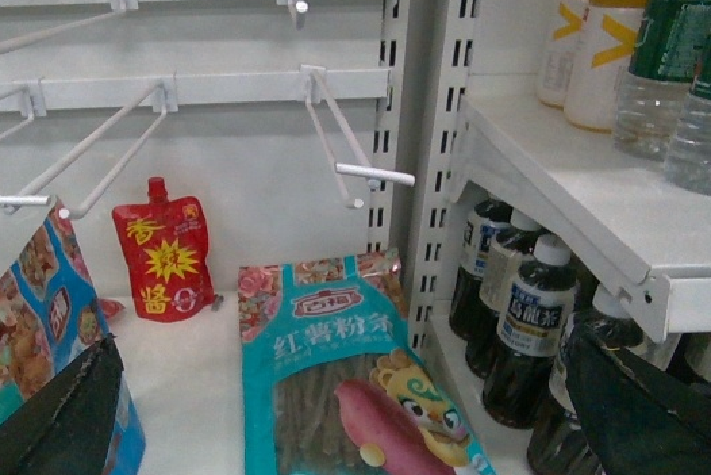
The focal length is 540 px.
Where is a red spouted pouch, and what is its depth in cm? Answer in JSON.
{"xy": [162, 233], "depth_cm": 59.3}
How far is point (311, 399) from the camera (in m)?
0.479
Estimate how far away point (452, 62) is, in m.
0.575
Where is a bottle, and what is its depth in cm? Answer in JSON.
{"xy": [676, 23], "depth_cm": 37.3}
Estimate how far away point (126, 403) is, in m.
0.462
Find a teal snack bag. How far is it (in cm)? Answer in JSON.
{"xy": [364, 459], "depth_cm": 41.4}
